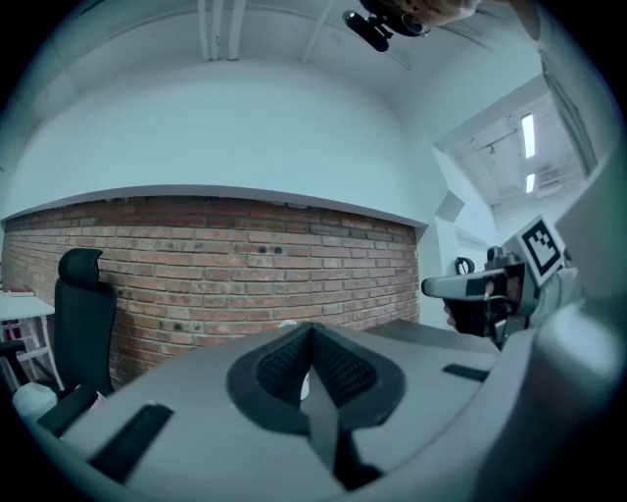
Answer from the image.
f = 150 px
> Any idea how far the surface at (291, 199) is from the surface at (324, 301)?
Estimated: 52.0 cm.
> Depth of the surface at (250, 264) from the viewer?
About 62.7 cm.
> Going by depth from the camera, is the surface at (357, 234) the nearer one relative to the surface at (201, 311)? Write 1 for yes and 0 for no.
0
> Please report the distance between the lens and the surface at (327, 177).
Depth: 67.2 cm.
